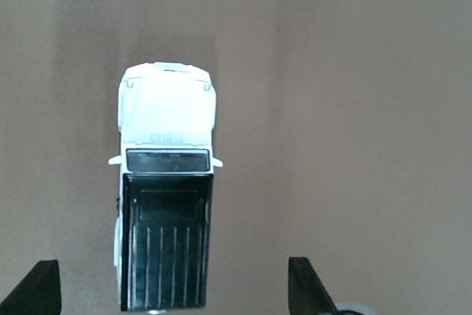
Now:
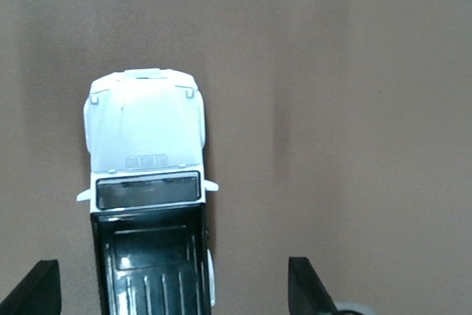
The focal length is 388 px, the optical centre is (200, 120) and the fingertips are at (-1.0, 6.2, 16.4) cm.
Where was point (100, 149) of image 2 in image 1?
[130, 124]
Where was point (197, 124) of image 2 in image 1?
[209, 111]
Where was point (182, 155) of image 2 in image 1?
[195, 136]
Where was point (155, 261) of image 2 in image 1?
[170, 216]
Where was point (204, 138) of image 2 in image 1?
[213, 123]
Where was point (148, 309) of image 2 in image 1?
[160, 254]
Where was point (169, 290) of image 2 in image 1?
[178, 240]
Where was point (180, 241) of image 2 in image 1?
[191, 202]
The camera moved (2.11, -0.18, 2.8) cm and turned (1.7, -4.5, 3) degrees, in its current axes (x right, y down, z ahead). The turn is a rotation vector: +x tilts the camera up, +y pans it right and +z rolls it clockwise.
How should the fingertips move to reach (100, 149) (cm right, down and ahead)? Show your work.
Match in image 1: (130, 124)
Lens distortion: small
Corrected for the turn = (130, 124) rotated by (-1.7, 4.5, -3) degrees = (162, 138)
Parallax in x = 162 - 100 = 62 px
Pixels from centre = 162 - 200 = -38 px
Depth = (focal length * move right - pixels from centre * move ahead) / parallax = (388 * 2.11 - (-38) * 2.8) / 62 = (818.68 - (-106.4)) / 62 = 925.08 / 62 = 14.9 cm
Right of the camera = (x - centre x) * depth / focal length = (100 - 200) * 14.9 / 388 = -3.8 cm
Down from the camera = (y - centre y) * depth / focal length = (149 - 120) * 14.9 / 388 = 1.1 cm
From the fingertips = (right, down, depth) - fingertips = (-3.8, 1.1, 14.9) - (-1.0, 6.2, 16.4) = (-2.8, -5.1, -1.5) cm
Would the fingertips close on that exact spot? no
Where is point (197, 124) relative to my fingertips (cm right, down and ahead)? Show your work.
Match in image 1: (209, 111)
Lens distortion: small
Corrected for the turn = (209, 111) rotated by (-1.7, 4.5, -3) degrees = (239, 121)
Parallax in x = 239 - 197 = 42 px
Pixels from centre = 239 - 200 = 39 px
Depth = (focal length * move right - pixels from centre * move ahead) / parallax = (388 * 2.11 - 39 * 2.8) / 42 = (818.68 - 109.2) / 42 = 709.48 / 42 = 16.9 cm
Right of the camera = (x - centre x) * depth / focal length = (197 - 200) * 16.9 / 388 = -0.1 cm
Down from the camera = (y - centre y) * depth / focal length = (124 - 120) * 16.9 / 388 = 0.2 cm
From the fingertips = (right, down, depth) - fingertips = (-0.1, 0.2, 16.9) - (-1.0, 6.2, 16.4) = (0.9, -6.0, 0.5) cm
Would the fingertips close on that exact spot? no
